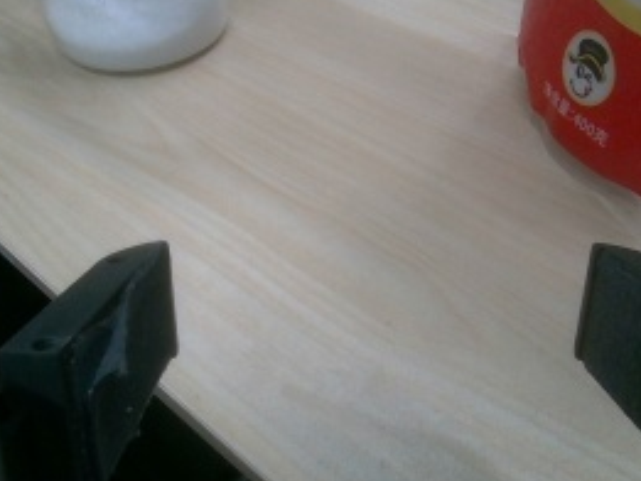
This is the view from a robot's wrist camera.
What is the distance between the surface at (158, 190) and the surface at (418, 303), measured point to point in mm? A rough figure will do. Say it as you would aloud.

ninety-seven millimetres

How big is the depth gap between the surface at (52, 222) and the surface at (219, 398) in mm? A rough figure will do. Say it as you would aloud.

thirty-nine millimetres

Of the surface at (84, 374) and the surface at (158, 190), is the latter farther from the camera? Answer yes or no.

yes

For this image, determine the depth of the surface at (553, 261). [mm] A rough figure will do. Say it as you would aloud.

one hundred sixty-four millimetres

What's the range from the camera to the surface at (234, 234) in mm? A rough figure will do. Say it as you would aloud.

one hundred seventy-three millimetres

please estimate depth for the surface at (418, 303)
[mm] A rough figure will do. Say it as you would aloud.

one hundred fifty-five millimetres

